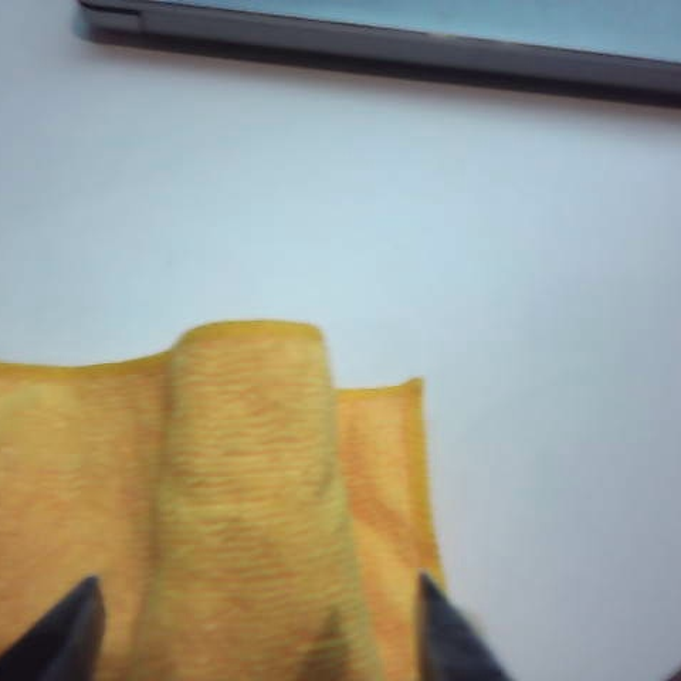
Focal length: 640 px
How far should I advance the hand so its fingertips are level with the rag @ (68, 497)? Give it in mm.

58 mm

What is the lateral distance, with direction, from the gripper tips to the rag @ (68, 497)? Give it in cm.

5.5 cm to the left

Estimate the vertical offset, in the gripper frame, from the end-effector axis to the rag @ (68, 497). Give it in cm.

3.4 cm down

